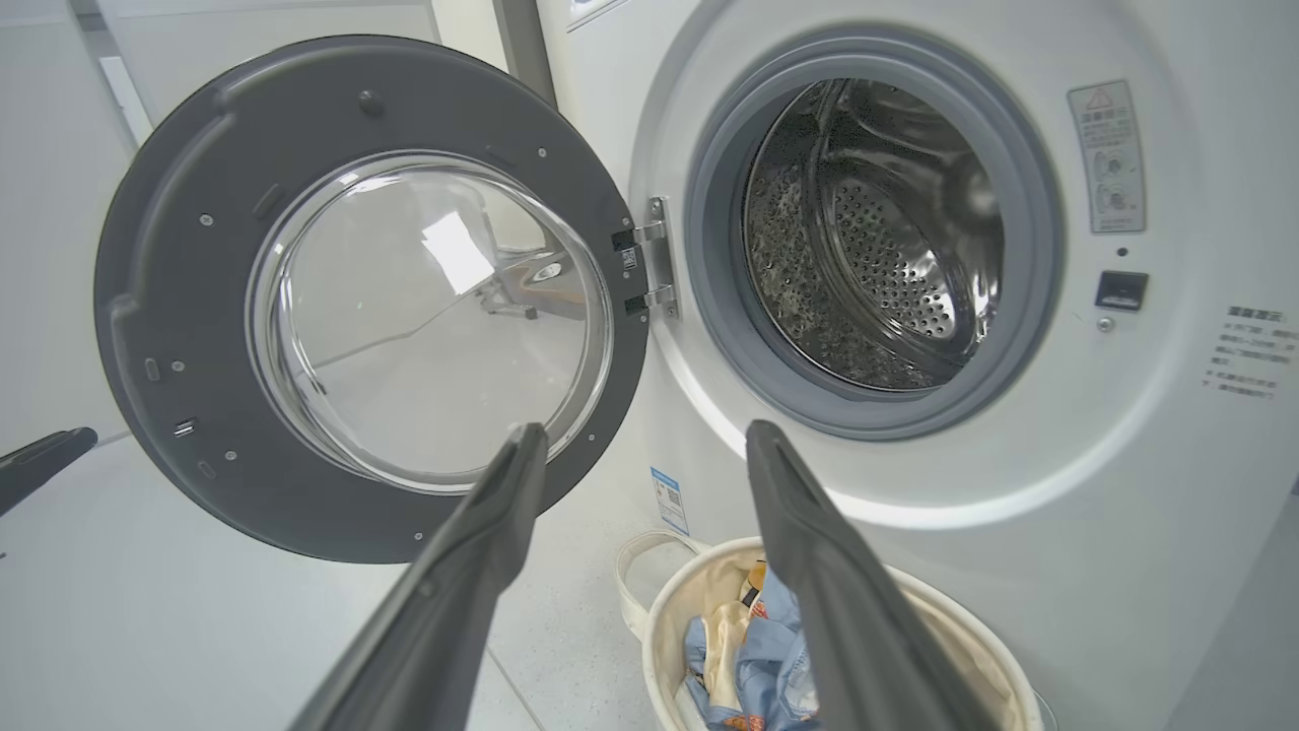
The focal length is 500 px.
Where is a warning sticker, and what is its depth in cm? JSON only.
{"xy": [1098, 103], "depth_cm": 25.6}
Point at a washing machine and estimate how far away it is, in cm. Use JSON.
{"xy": [899, 226], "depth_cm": 68.3}
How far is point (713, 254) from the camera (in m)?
0.535
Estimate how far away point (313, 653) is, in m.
0.700
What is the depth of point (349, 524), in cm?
42.8
